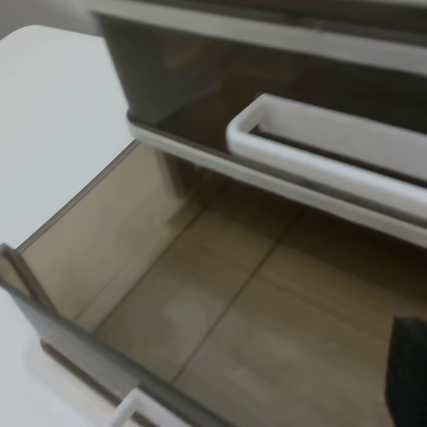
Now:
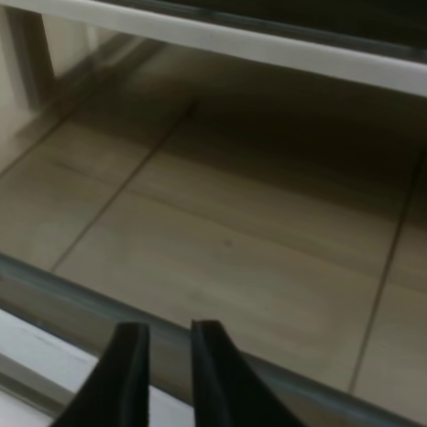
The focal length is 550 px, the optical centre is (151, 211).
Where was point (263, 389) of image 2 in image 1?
on the gripper
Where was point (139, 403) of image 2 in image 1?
on the gripper
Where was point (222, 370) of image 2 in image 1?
on the gripper
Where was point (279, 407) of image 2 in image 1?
on the gripper
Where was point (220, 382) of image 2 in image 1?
on the gripper
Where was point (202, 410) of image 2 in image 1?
on the gripper
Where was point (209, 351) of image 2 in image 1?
on the gripper
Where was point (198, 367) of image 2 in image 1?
on the gripper
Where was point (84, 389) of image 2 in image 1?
on the gripper
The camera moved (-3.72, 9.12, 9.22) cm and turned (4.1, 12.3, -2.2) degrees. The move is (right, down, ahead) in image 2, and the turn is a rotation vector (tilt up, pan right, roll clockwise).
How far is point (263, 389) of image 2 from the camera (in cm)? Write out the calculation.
Match in image 1: it moves with the camera, so can't triangulate
Depth by eye ~ 8.6 cm
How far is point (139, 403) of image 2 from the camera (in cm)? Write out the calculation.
Match in image 1: it moves with the camera, so can't triangulate
Depth by eye ~ 9.0 cm
